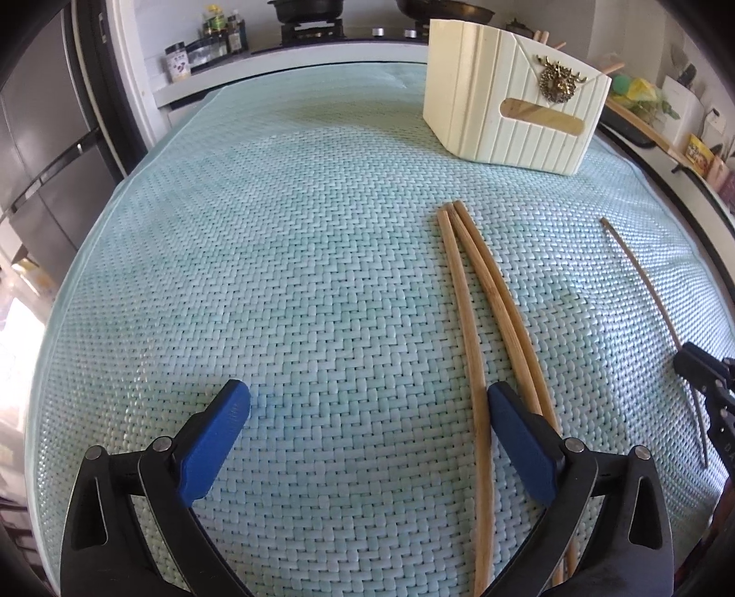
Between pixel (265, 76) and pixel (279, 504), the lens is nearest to pixel (279, 504).
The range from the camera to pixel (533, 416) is 7.8 cm.
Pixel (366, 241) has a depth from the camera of 15.6 cm.
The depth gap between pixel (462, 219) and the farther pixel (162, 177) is 5.4 cm.
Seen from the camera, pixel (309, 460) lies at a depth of 9.5 cm.
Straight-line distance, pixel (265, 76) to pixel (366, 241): 58.4 cm.
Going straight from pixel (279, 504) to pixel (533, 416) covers 9.7 cm.
